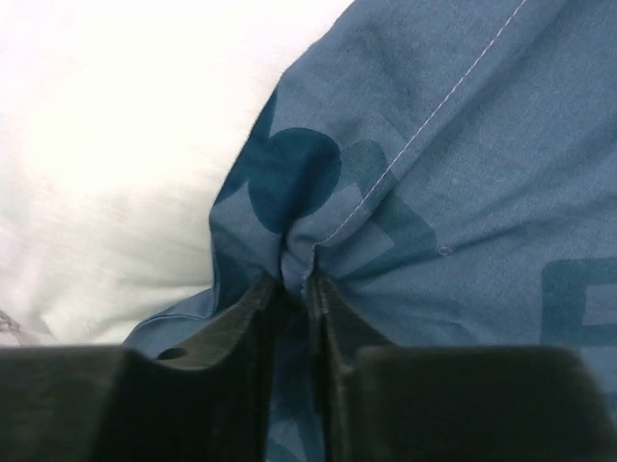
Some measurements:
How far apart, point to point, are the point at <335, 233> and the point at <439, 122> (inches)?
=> 2.1
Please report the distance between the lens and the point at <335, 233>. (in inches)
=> 5.5
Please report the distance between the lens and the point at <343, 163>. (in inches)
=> 5.5
